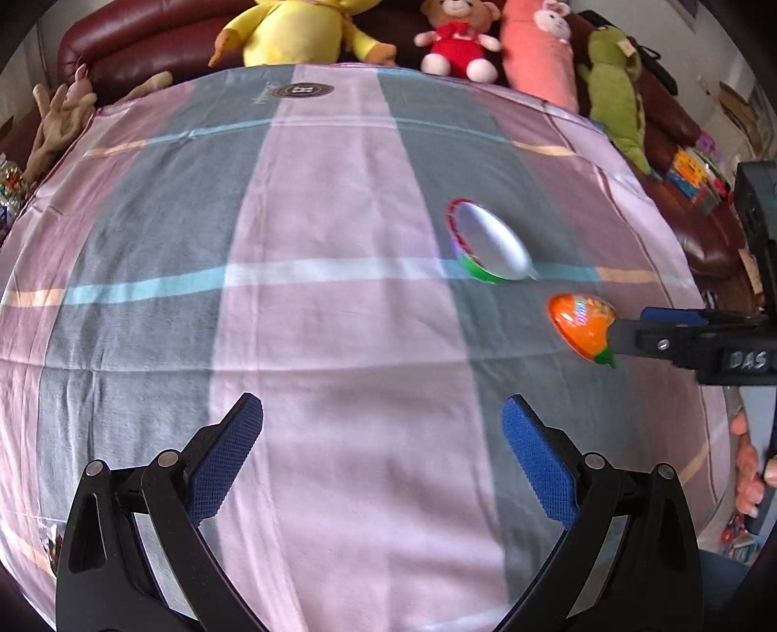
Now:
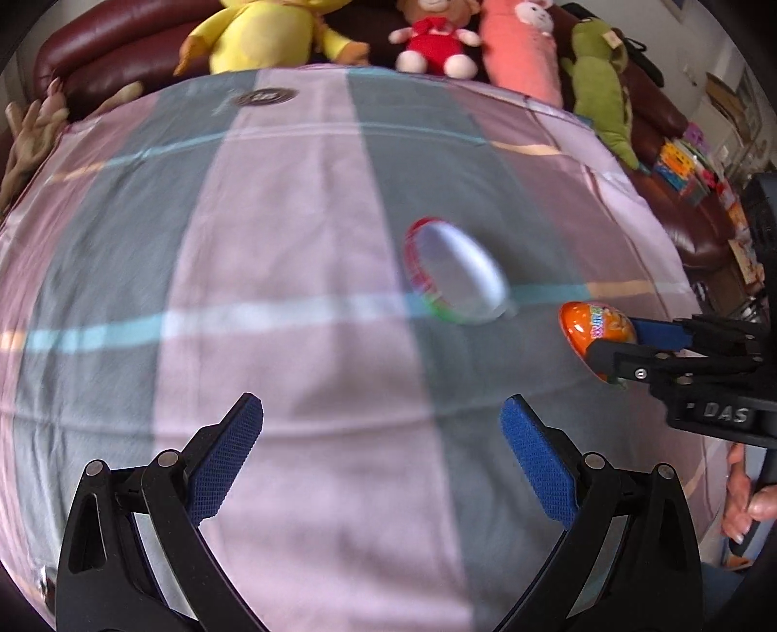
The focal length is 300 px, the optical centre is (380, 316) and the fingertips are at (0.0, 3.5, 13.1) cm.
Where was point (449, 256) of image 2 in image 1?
[481, 230]
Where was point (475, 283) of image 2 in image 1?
[503, 253]
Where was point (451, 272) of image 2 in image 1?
[484, 243]
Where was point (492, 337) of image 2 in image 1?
[517, 300]
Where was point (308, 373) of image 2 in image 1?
[364, 317]
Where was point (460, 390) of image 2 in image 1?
[492, 341]
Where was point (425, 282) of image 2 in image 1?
[463, 247]
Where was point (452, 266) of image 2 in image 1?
[484, 238]
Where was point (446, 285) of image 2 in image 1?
[480, 251]
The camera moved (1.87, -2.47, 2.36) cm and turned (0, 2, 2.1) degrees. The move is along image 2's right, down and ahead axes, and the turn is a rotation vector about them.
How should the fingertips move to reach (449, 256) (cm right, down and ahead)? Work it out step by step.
Same point in image 1: (481, 230)
Lens distortion: too large to triangulate
Depth ≈ 16.0 cm
Right of the camera ≈ 3.8 cm
Down from the camera ≈ -3.3 cm
From the fingertips = (right, down, depth) - fingertips = (3.8, -3.3, 16.0) - (0.0, 3.5, 13.1) = (3.8, -6.8, 2.9) cm
If I closed now, would that point be between the fingertips? no
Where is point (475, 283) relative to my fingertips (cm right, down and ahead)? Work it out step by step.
Same point in image 1: (503, 253)
Lens distortion: too large to triangulate
Depth ≈ 15.2 cm
Right of the camera ≈ 5.0 cm
Down from the camera ≈ -1.8 cm
From the fingertips = (right, down, depth) - fingertips = (5.0, -1.8, 15.2) - (0.0, 3.5, 13.1) = (5.0, -5.3, 2.1) cm
If I closed now, would that point be between the fingertips? no
